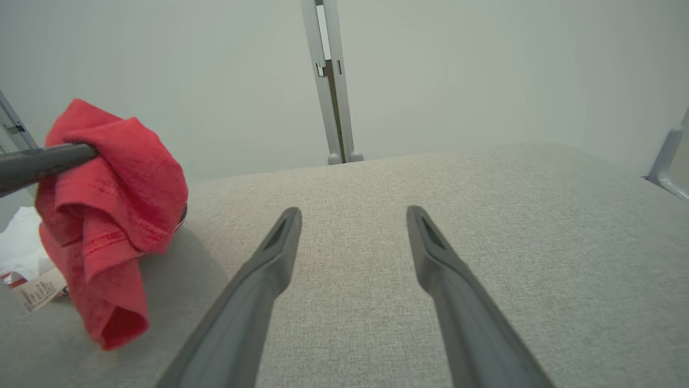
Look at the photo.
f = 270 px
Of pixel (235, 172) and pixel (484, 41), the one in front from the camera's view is pixel (484, 41).
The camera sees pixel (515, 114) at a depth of 763 millimeters.
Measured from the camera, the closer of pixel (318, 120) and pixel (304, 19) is pixel (304, 19).
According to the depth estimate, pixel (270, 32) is 683 millimeters from the camera.
